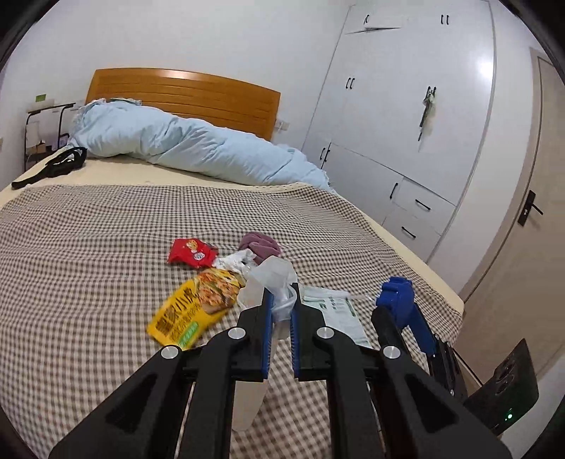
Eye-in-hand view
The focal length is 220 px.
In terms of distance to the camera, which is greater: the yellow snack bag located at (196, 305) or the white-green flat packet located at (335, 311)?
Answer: The white-green flat packet
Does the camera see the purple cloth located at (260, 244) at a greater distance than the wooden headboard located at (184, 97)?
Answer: Nope
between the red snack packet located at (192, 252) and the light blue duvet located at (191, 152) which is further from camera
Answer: The light blue duvet
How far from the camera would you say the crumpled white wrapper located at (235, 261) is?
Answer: 414mm
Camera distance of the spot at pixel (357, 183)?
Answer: 1587mm
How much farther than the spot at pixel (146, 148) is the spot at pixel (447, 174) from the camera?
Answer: 163mm
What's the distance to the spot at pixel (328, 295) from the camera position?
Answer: 434mm
